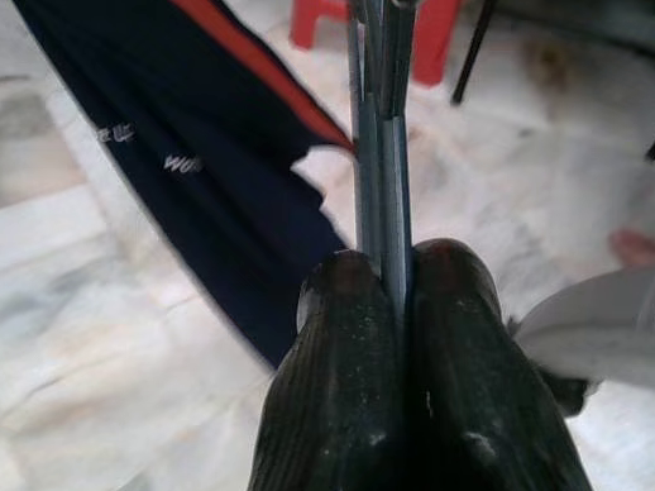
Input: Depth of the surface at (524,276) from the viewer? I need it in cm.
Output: approximately 90.9 cm
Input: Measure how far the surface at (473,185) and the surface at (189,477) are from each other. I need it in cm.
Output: approximately 71.0 cm
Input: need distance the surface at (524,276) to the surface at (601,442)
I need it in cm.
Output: approximately 29.6 cm
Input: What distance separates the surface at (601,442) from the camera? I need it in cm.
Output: approximately 80.4 cm
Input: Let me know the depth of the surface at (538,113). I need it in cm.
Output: approximately 105.2 cm
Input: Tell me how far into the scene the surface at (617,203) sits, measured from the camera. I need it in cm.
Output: approximately 96.8 cm
